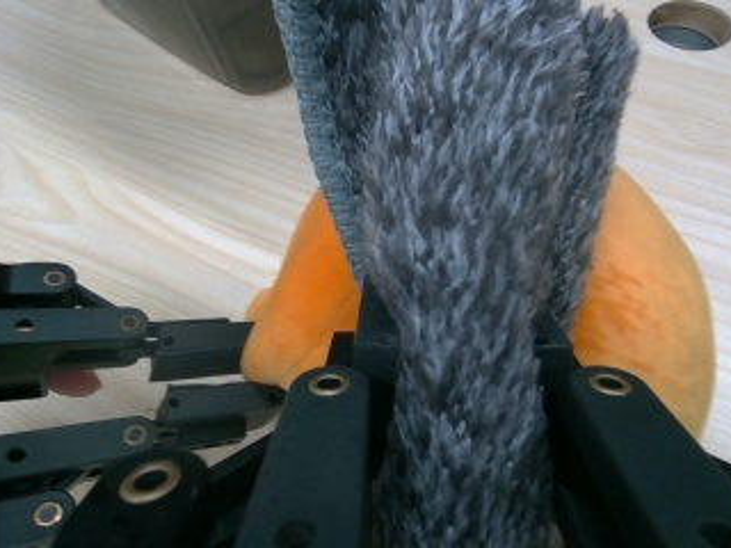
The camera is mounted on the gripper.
The camera is separated from the grey cloth at <464, 172> by 0.071 meters.
The estimated depth of pixel <492, 218> from the camera is 0.070 meters.
Pixel <380, 423> appears at a camera distance of 0.078 meters.
Pixel <620, 425> sits 0.062 meters from the camera.
The depth of pixel <590, 188> is 0.085 meters.
Comparing pixel <170, 188> and pixel <122, 37>, the smaller distance from the camera belongs to pixel <170, 188>.
The distance from the camera to pixel <371, 213> is 0.080 meters.
